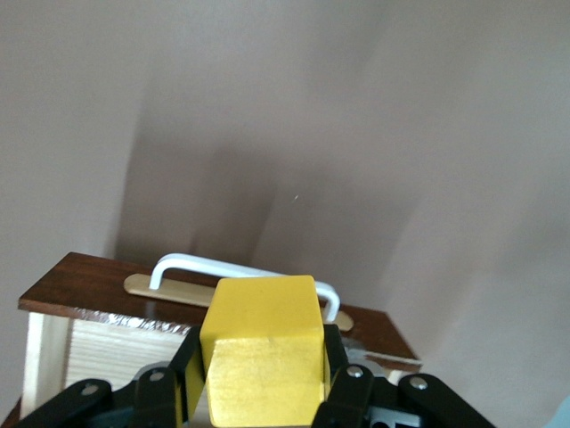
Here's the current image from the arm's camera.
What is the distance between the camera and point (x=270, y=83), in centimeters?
37.1 centimeters

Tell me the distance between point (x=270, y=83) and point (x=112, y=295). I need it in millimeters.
258 millimeters

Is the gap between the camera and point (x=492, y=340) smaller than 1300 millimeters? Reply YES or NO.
YES

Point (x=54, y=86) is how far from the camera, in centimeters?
34.7 centimeters

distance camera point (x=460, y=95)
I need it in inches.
15.8 inches

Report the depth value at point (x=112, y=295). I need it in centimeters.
26.6 centimeters

